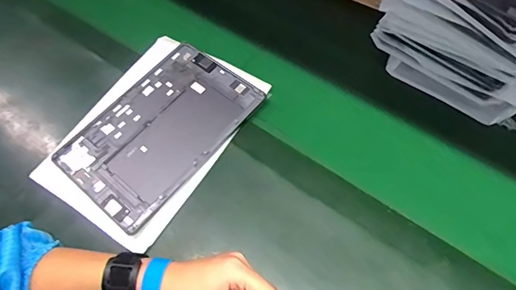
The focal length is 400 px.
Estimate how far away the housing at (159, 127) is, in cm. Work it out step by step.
Endpoints: (222, 65), (91, 199)
True size ≈ 25.7 cm
Size in pixels = √((222 − 91)² + (199 − 65)²) = 187 px
Distance = focal length × true size ÷ size in pixels = 400 × 25.7 ÷ 187 = 55.0 cm
